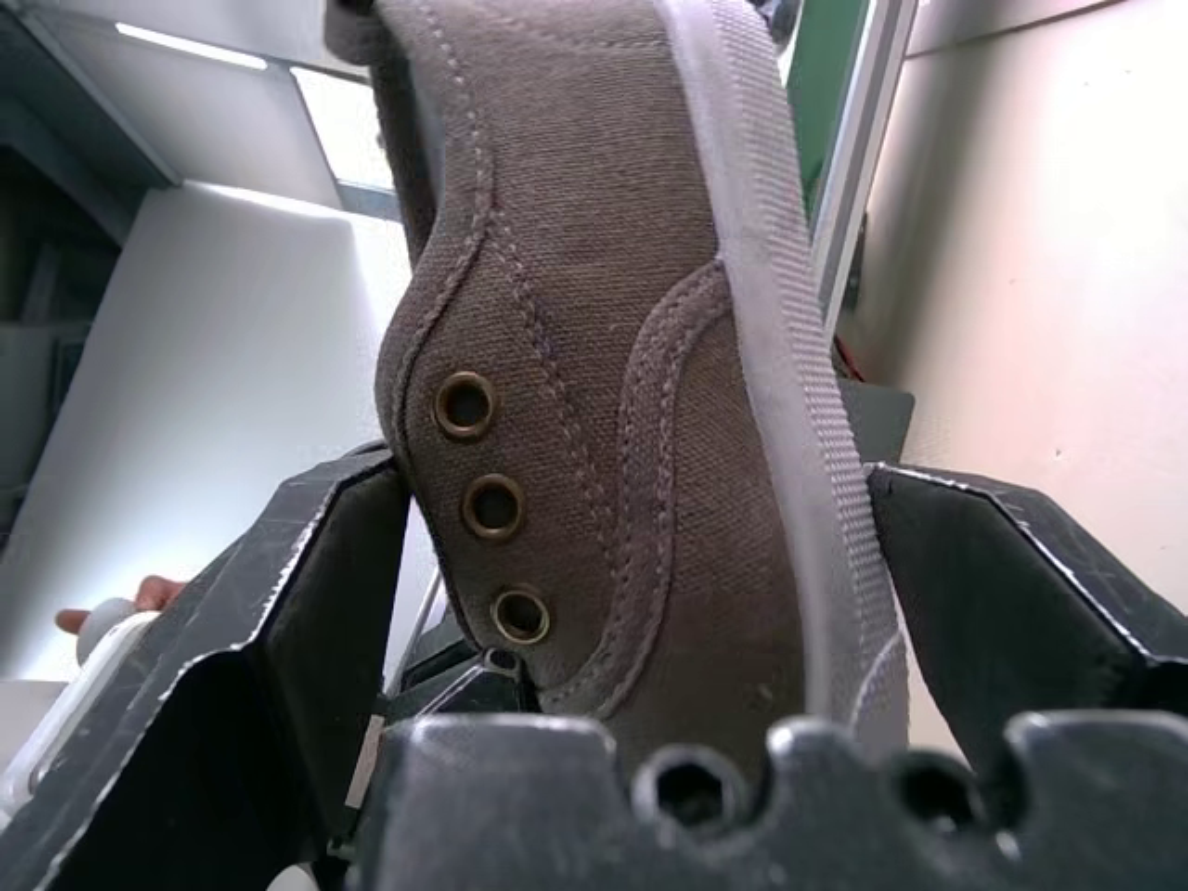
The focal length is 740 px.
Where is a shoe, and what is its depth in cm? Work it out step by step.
Location: (604, 316)
Edge pixels: (383, 425), (820, 330)
Size in pixels = √((820 - 383)² + (425 - 330)²) = 447 px
Real size ≈ 5.8 cm
Distance = focal length × real size / size in pixels = 740 × 5.8 / 447 = 9.6 cm
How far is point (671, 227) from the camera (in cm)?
9.2
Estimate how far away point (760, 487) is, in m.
0.091
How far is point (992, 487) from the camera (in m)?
0.078
